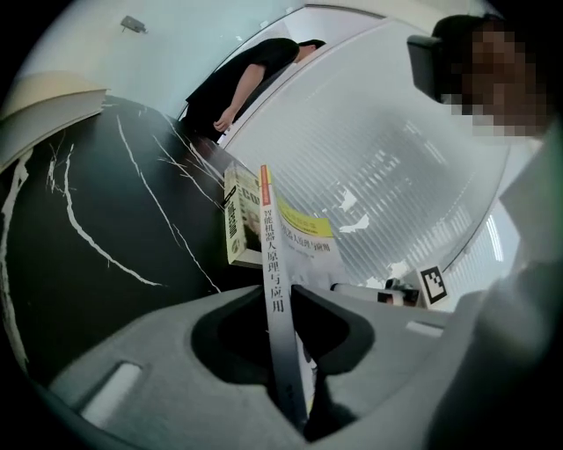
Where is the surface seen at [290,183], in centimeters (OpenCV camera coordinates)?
(3.9, -16.4, 53.4)

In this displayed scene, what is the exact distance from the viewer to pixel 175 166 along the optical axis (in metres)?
0.176

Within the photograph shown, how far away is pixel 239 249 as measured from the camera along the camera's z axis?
0.142 m

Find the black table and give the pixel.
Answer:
[106, 263]

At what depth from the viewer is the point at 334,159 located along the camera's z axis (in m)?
0.465

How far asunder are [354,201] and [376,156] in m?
0.200

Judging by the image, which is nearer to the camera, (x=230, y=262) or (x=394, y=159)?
(x=230, y=262)

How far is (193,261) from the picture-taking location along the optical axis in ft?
0.355

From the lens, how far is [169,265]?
0.087 m

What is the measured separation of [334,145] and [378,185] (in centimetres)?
22.7

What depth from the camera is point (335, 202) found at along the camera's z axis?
478 millimetres

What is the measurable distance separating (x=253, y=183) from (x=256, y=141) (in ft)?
1.364

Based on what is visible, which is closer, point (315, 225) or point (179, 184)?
point (179, 184)

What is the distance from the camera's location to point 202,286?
100mm

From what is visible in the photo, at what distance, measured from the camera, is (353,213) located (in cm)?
45.6

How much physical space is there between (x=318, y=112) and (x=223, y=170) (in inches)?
19.28

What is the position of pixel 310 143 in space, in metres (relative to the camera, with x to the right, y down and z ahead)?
(0.121, -0.325, 0.490)
